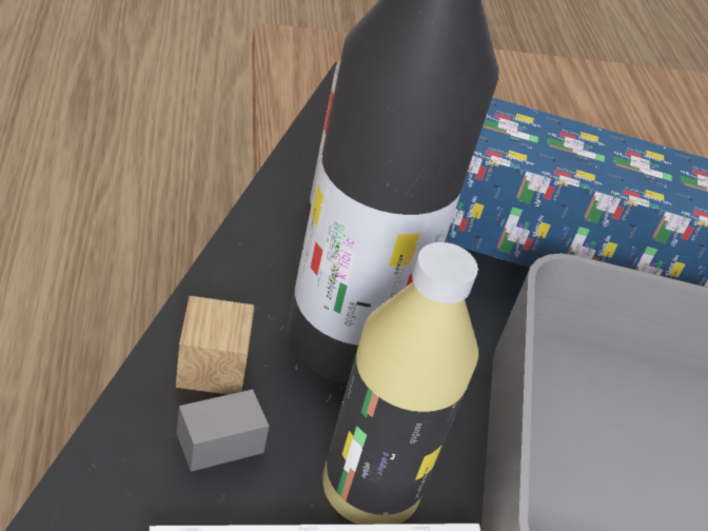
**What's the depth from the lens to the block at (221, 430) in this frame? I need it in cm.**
59 cm.

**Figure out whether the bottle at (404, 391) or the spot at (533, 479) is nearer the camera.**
The bottle at (404, 391).

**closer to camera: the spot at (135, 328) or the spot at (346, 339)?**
The spot at (346, 339).

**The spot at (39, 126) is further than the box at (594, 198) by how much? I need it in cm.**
102 cm.

